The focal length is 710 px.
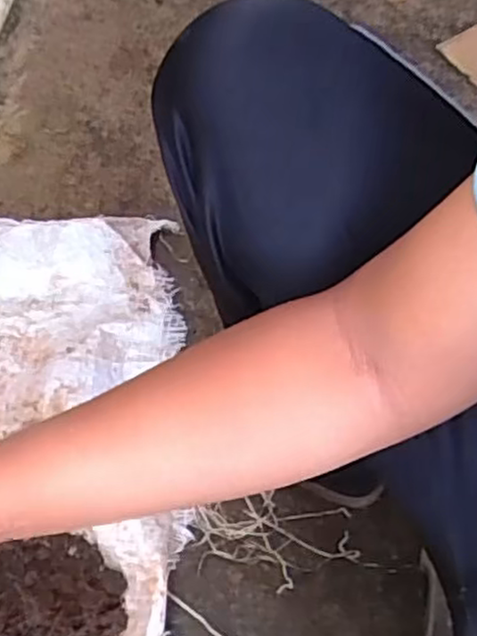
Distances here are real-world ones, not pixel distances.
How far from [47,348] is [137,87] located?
0.44 metres

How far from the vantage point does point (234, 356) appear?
0.39 m

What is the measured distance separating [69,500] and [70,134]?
0.72m

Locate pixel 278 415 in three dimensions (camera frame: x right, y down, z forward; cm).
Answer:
(2.1, 5.4, 38.8)

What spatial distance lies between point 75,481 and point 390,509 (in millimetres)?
457

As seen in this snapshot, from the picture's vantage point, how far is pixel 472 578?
1.421ft

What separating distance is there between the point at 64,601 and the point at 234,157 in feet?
1.56

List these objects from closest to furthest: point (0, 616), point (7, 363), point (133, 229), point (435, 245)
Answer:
point (435, 245)
point (0, 616)
point (7, 363)
point (133, 229)

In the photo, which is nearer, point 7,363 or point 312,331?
point 312,331

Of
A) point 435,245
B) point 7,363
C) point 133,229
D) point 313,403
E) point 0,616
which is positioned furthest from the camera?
point 133,229

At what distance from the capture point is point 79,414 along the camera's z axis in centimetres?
40.2

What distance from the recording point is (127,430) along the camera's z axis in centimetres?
38.6

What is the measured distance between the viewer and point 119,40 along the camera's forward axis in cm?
107.6

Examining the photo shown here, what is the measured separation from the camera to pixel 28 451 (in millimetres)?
385

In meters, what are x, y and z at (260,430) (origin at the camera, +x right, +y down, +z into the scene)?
(0.012, 0.063, 0.389)

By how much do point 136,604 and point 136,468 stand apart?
0.36 m

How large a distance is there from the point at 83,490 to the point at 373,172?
0.25 m

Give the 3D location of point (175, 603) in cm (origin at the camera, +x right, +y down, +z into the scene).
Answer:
(-6.5, 29.0, 70.4)

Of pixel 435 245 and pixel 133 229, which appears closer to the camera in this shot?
pixel 435 245

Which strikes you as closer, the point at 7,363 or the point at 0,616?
the point at 0,616

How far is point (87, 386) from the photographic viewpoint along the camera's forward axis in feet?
2.56

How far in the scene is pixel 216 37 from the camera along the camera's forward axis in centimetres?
41.3

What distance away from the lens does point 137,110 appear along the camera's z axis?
1.01 metres
